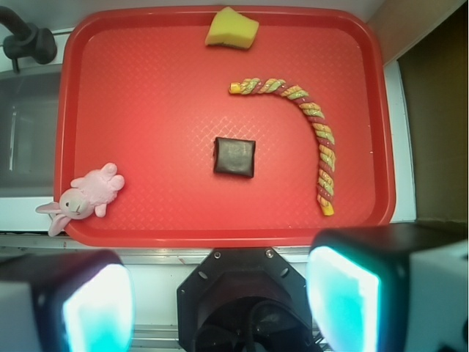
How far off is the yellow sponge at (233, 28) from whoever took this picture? The yellow sponge at (233, 28) has a depth from the camera of 28.9 cm.
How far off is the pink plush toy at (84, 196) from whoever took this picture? The pink plush toy at (84, 196) has a depth from the camera of 25.8 cm.
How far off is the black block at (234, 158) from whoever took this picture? The black block at (234, 158) has a depth from the camera of 27.0 cm.
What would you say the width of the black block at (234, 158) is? Width-wise, the black block at (234, 158) comes in at 4.3 cm.
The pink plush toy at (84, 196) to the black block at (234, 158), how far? Straight-line distance, the pink plush toy at (84, 196) to the black block at (234, 158): 17.0 cm.
